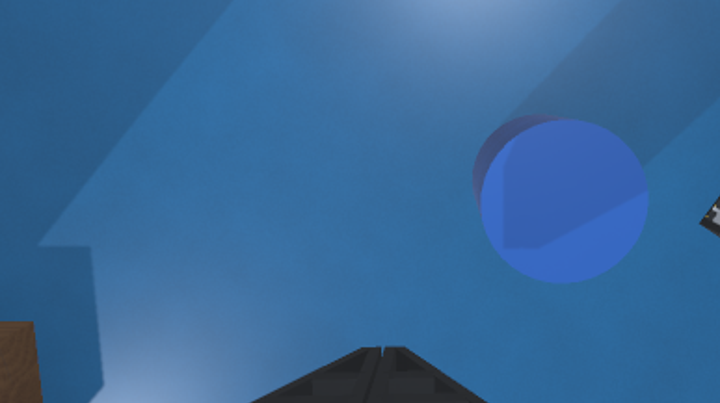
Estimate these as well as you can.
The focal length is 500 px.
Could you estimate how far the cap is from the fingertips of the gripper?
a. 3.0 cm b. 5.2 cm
b
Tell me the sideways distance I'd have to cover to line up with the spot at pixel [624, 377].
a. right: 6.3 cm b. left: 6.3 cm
a
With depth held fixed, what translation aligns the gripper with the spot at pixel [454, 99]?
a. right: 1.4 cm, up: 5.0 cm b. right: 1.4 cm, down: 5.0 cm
a
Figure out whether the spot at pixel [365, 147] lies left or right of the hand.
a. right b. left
b
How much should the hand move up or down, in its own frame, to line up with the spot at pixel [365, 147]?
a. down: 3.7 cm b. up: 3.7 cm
b
